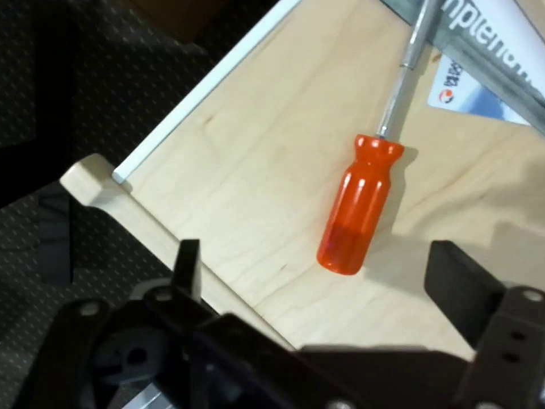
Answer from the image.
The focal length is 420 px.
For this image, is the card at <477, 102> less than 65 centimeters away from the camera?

Yes.

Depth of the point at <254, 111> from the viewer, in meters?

Around 0.260 meters.

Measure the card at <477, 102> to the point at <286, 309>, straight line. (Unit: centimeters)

Around 18.5 centimeters.

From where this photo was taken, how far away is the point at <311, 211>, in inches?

Around 11.1 inches.

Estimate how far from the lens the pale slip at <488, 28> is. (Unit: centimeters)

Around 25.7 centimeters.

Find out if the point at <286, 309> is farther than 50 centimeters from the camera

No.

